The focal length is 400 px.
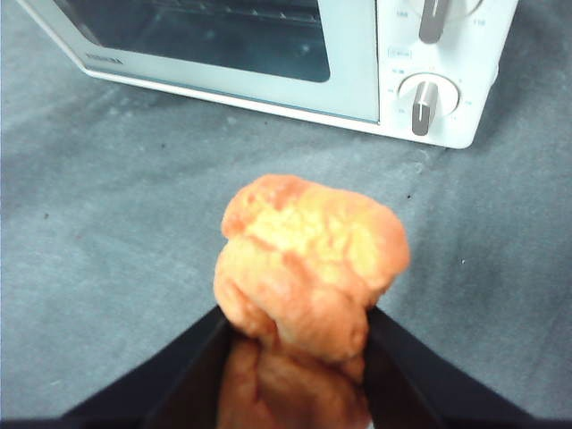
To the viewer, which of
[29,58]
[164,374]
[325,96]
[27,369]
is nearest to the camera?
[164,374]

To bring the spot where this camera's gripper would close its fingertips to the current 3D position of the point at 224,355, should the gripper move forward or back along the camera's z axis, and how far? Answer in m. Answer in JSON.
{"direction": "back", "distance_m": 0.017}

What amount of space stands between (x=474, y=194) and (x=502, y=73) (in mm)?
116

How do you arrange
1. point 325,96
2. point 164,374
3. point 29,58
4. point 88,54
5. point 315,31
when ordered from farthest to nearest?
1. point 29,58
2. point 88,54
3. point 325,96
4. point 315,31
5. point 164,374

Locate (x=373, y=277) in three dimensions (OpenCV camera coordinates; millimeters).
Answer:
(22, 18, 112)

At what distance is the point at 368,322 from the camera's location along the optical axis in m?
0.10

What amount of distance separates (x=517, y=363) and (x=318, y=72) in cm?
22.5

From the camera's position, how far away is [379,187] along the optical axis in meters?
0.32

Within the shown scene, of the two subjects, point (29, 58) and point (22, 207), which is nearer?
point (22, 207)

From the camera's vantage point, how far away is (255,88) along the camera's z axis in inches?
12.66

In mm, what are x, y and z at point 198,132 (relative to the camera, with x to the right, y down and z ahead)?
(-89, -76, 379)

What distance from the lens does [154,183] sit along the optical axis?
366 mm

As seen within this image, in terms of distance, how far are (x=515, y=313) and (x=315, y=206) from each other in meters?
0.21

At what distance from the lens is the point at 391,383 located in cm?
8.8

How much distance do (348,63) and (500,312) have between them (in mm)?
187

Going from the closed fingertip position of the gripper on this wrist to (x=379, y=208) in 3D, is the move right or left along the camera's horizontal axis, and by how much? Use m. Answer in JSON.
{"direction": "right", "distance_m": 0.025}

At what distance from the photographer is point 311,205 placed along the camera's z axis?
0.12 m

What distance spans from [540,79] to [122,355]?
39.4 cm

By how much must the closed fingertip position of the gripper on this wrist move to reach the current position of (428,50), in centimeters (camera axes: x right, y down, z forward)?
(7.1, -11.7, 9.3)

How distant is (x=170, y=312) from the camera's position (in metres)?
0.31

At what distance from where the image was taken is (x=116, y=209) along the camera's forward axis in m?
0.36

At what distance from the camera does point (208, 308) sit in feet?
1.01

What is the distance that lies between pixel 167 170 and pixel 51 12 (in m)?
0.16

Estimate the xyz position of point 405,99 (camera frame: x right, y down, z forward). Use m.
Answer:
(0.071, -0.072, 0.257)

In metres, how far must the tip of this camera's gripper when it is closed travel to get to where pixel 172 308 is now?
0.22

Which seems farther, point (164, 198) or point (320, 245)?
point (164, 198)

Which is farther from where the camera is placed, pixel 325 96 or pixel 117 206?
pixel 117 206
